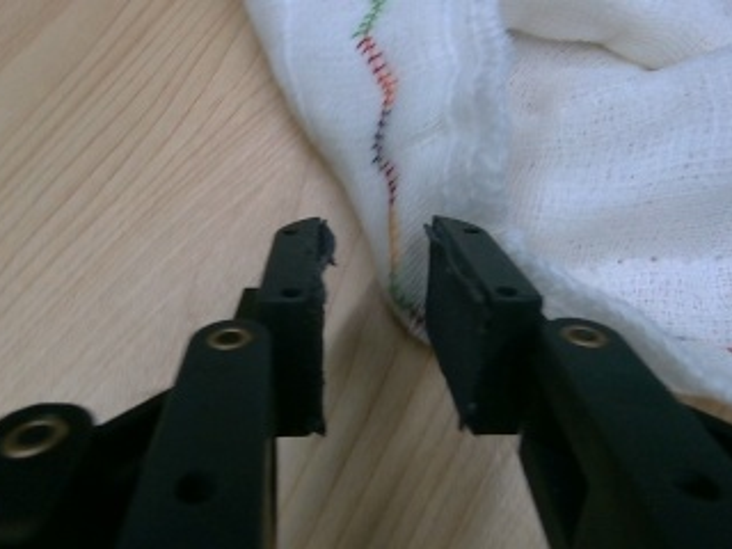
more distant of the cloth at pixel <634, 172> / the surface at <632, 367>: the cloth at pixel <634, 172>
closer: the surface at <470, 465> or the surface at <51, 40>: the surface at <470, 465>
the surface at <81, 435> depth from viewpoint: 6.0 centimetres
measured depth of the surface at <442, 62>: 10.2 centimetres
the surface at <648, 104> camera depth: 10.4 centimetres
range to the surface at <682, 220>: 9.8 centimetres
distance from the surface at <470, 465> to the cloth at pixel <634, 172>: 6.9 centimetres
